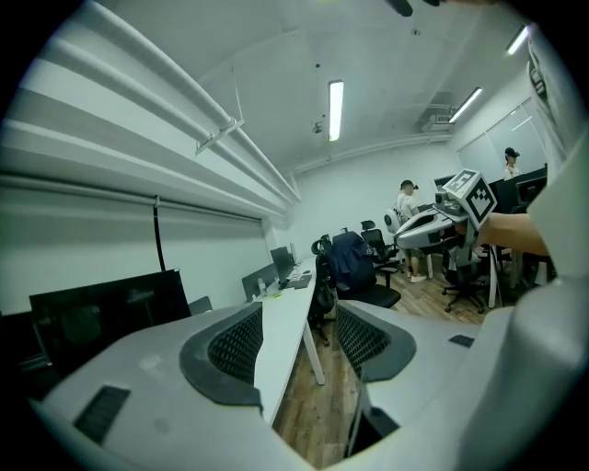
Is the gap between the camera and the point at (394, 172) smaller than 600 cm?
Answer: Yep.
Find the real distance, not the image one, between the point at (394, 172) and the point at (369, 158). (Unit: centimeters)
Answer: It's about 69.7 cm.
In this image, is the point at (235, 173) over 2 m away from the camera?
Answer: Nope.
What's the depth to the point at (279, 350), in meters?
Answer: Maybe 0.501 m.
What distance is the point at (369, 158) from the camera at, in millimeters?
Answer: Close to 2928 mm.
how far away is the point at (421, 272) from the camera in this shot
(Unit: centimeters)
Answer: It's roughly 188.3 cm from the lens.
